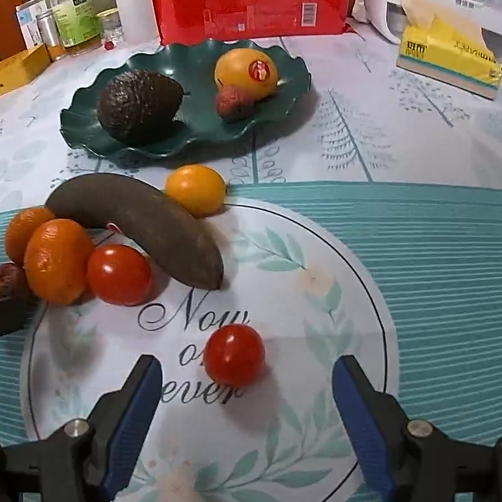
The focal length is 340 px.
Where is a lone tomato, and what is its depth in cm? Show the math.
Position in the image: (235, 355)
Edge pixels: (233, 323), (233, 389)
Size in the image = 389 - 323 = 66 px
Physical size: about 2.8 cm
Depth = focal length * physical size / size in the image = 340 * 2.8 / 66 = 14.4 cm
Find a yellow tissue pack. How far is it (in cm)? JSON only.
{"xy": [447, 52], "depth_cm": 28.8}
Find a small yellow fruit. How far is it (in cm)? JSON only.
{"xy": [195, 190], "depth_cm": 19.0}
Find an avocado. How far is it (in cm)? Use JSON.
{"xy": [137, 107], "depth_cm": 21.7}
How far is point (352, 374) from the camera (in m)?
0.103
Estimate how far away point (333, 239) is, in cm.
19.4
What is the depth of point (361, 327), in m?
0.162
